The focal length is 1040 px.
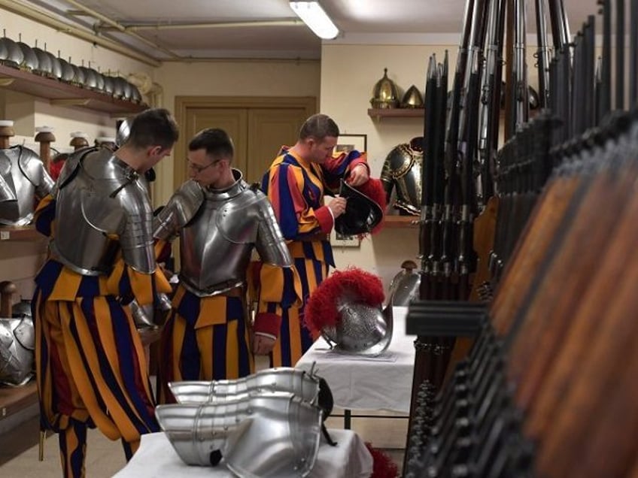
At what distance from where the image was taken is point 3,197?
202 inches

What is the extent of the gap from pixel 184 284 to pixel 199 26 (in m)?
4.11

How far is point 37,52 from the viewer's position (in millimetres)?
5977

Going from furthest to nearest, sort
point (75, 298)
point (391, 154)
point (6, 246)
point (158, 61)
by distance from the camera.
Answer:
point (158, 61) > point (391, 154) > point (6, 246) > point (75, 298)

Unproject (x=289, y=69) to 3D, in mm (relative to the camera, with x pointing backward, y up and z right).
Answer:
(-9297, 1522, -267)

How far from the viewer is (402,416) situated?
5195mm

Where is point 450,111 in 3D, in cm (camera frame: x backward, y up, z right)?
(-232, 29, 29)

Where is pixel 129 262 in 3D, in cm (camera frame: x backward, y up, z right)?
(-343, -8, -63)

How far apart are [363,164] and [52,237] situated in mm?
1694

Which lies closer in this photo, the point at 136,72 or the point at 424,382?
the point at 424,382

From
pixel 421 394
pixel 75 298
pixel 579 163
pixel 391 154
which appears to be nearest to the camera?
pixel 579 163

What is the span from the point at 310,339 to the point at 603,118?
370cm

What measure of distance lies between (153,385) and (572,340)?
627 cm

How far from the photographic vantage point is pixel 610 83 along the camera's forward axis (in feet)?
2.97

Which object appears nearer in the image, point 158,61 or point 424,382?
point 424,382

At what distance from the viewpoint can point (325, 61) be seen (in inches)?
304

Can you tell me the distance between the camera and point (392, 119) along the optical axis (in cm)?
773

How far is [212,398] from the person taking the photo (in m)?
2.21

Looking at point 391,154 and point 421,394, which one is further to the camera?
point 391,154

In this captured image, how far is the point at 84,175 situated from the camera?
3480mm

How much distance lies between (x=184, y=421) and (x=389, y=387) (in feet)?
4.06

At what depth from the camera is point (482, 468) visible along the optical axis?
70cm

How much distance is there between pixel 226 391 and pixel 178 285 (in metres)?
1.75
